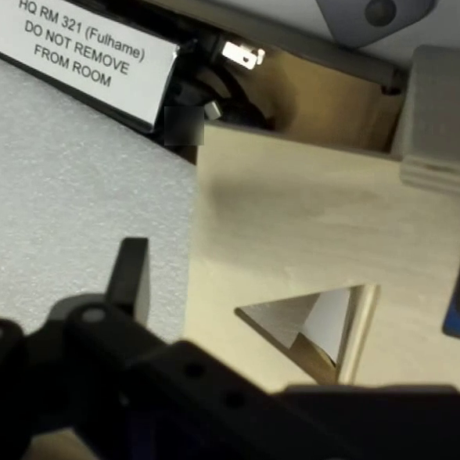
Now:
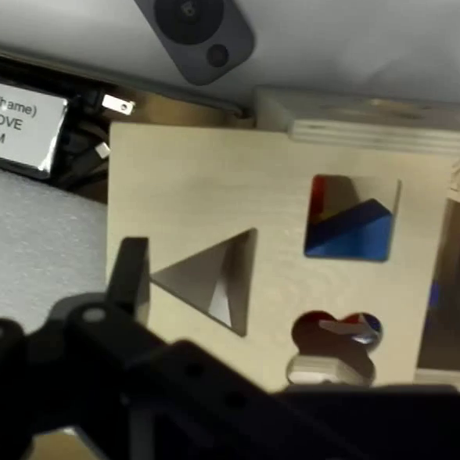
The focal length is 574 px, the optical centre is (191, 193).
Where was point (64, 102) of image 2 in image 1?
[174, 48]
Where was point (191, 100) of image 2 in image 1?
[329, 64]
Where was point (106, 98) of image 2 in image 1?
[227, 47]
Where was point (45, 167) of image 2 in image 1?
[149, 120]
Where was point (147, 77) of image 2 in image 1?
[291, 22]
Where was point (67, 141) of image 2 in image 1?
[178, 92]
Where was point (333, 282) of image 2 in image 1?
[446, 363]
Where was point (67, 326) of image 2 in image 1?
on the gripper
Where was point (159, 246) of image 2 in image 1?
[225, 270]
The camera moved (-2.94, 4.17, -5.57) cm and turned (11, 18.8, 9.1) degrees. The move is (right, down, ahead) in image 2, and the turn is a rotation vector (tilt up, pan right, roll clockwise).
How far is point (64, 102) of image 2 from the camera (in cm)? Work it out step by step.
In image 1: (174, 48)
Lens distortion: small
With the camera's turn undone = (174, 48) rotated by (-11, -18.8, -9.1) degrees = (-35, 176)
Disparity in x = -35 - 64 = -99 px
Pixels from centre = -35 - 191 = -226 px
Depth = (focal length * move right - pixels from centre * move ahead) / disparity = (574 * (-2.94) - (-226) * (-5.57)) / (-99) = (-1687.56 - 1258.82) / (-99) = -2946.38 / (-99) = 29.8 cm
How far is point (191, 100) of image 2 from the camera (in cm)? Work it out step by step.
In image 1: (329, 64)
Lens distortion: small
With the camera's turn undone = (329, 64) rotated by (-11, -18.8, -9.1) degrees = (125, 174)
Disparity in y = 174 - 100 = 74 px
Pixels from centre = 174 - 193 = -19 px
Depth = (focal length * move down - pixels from centre * move ahead) / disparity = (574 * 4.17 - (-19) * (-5.57)) / 74 = (2393.58 - 105.83) / 74 = 2287.75 / 74 = 30.9 cm
